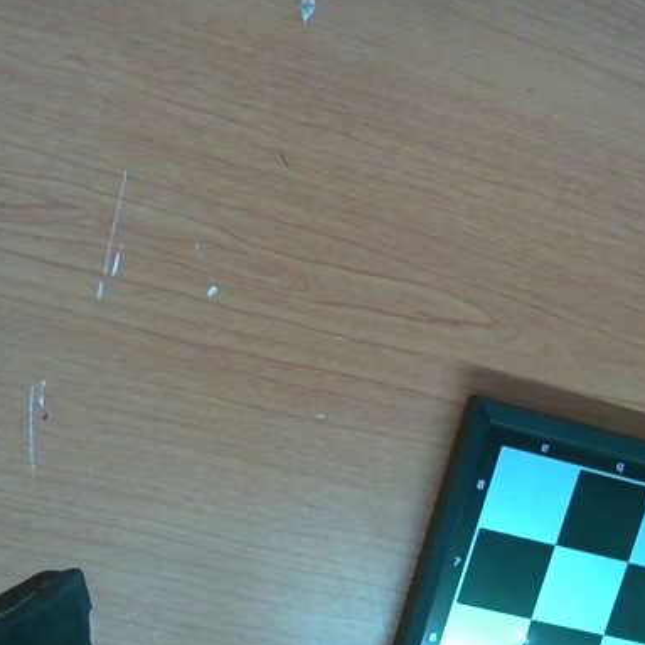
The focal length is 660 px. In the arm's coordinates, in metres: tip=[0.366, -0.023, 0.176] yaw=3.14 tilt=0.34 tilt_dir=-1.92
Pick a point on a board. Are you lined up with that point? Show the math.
Board: at (548, 635)
Spot straight below the gripper: (344, 416)
Gap right in the image ≈ 0.078 m
Gap up in the image ≈ -0.088 m
Image right, in the arm's axes = (cos(yaw), sin(yaw)) = (cos(3.14), sin(3.14)) = (-1.000, 0.002)
Image up, in the arm's axes = (-sin(yaw), cos(yaw)) = (-0.002, -1.000)
Move = gap right × image right + gap up × image up = 0.078 × (-1.000, 0.002) + (-0.088) × (-0.002, -1.000) = (-0.078, 0.088) m
Goal = tip + move = (0.366, -0.023) + (-0.078, 0.088) = (0.288, 0.065) m
Length of the move = √((-0.078)² + 0.088²) = 0.118 m
Lined up (within 0.02 m)? 0.118 ≥ 0.02, so no
